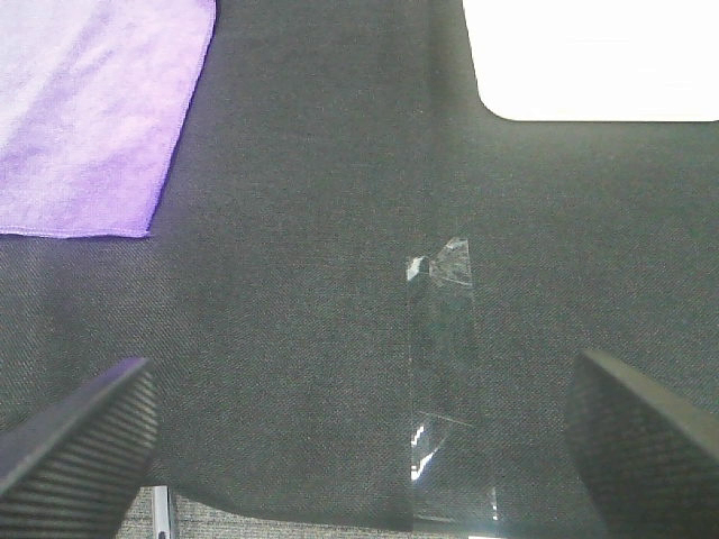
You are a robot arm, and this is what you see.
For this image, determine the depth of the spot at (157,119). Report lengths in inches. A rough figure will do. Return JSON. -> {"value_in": 18}
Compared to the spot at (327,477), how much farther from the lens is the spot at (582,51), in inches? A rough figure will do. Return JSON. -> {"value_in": 8}
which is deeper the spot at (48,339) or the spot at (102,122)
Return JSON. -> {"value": "spot at (102,122)"}
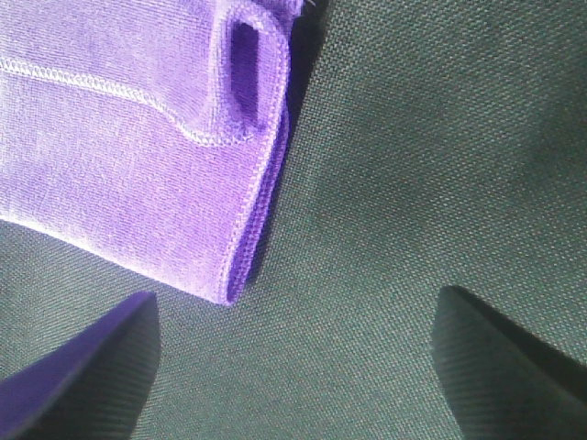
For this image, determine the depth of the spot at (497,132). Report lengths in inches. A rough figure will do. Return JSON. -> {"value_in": 7}
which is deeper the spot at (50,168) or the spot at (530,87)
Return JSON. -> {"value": "spot at (50,168)"}
